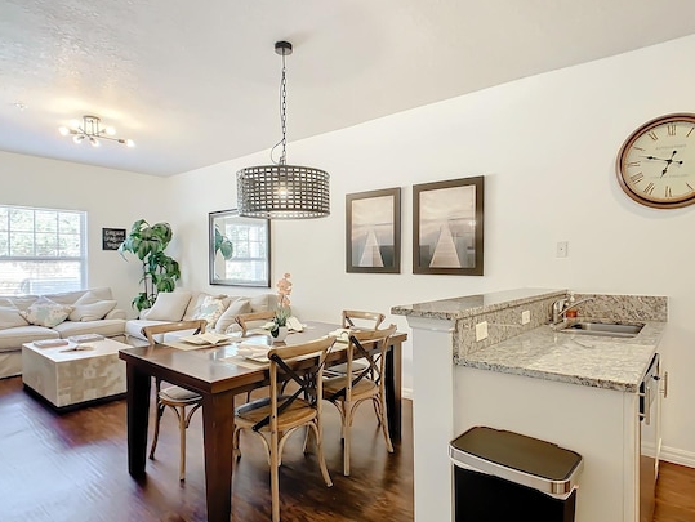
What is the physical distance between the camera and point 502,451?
1.42 meters

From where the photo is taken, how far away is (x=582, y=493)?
1.43m

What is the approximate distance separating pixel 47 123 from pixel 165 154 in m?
1.39

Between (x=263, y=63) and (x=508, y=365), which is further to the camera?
(x=263, y=63)

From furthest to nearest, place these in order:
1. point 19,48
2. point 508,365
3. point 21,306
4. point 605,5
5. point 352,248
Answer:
point 21,306 > point 352,248 > point 19,48 > point 605,5 > point 508,365

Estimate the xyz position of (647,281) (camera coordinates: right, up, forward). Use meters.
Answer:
(1.96, -0.14, 2.71)

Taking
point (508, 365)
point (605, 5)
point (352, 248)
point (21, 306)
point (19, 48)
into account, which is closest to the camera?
point (508, 365)

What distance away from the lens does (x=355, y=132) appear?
432 centimetres

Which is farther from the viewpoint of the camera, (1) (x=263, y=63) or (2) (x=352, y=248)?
(2) (x=352, y=248)

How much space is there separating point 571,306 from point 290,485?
82.5 inches

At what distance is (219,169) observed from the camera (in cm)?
598

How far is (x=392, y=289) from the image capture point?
403 cm

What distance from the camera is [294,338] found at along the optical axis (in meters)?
3.00

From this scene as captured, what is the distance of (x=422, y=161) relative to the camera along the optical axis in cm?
382

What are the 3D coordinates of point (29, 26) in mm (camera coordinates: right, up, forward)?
(-1833, 1349, 2505)

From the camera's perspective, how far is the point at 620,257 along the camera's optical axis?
2.80m

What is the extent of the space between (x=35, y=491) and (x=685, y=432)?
12.8 ft

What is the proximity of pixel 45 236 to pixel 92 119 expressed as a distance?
267cm

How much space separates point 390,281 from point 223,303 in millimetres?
2320

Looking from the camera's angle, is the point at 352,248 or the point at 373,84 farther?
the point at 352,248

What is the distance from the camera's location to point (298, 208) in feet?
8.40

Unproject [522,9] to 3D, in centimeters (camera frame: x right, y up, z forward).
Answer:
(95, 136, 232)

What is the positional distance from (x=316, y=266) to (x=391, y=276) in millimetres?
1020
